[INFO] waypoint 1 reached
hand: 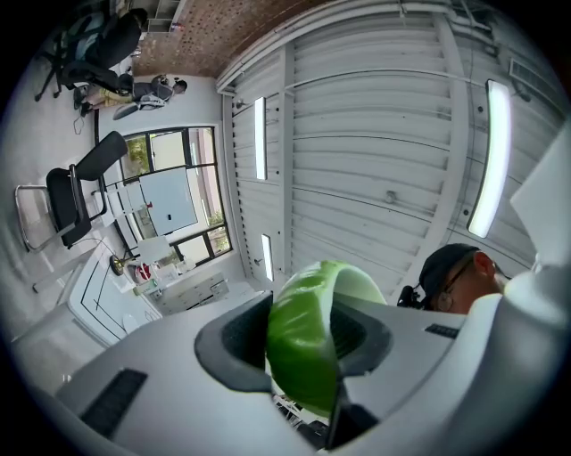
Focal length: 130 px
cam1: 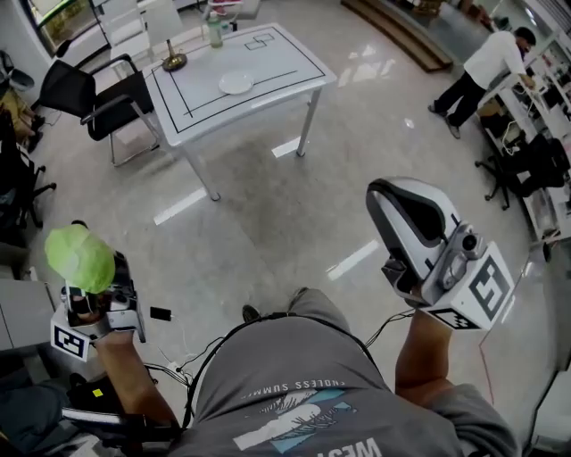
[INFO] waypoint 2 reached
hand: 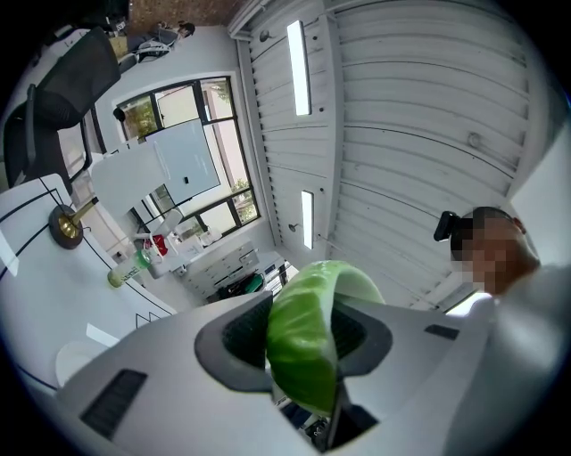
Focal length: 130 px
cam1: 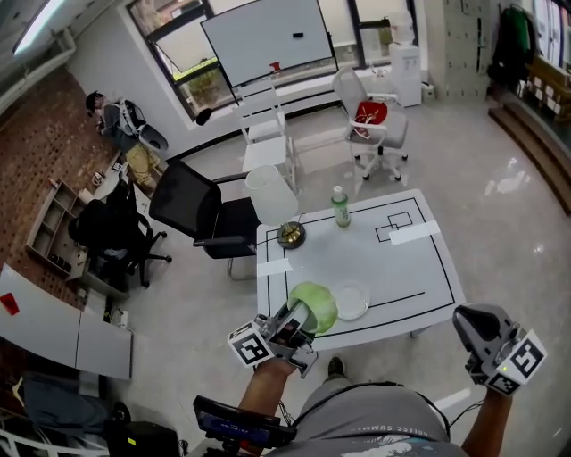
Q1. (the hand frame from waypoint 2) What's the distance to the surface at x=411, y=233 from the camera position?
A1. I'd say 4.1 feet.

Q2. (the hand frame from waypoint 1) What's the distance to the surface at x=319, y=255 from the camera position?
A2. It's about 7.0 feet away.

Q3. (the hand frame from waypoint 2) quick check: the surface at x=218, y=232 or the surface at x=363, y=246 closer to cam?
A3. The nearer one is the surface at x=363, y=246.

